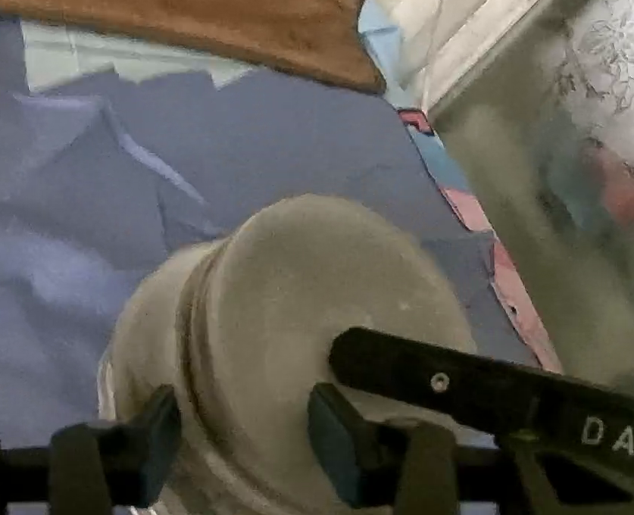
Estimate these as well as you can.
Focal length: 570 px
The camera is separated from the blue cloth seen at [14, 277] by 6.9 inches.
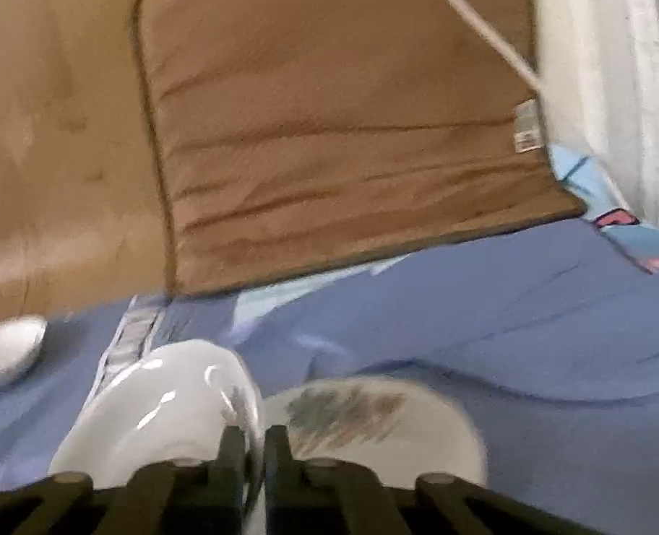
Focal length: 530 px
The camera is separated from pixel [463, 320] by 12.1 inches.
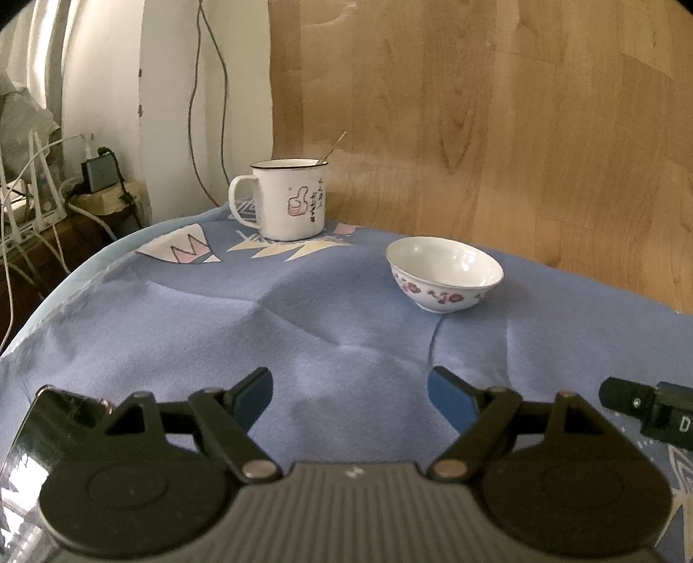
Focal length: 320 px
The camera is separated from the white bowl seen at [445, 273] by 10.9 inches.
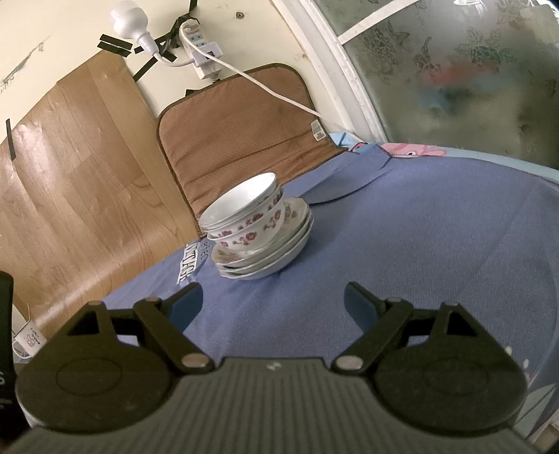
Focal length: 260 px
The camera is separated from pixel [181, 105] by 21.1 inches.
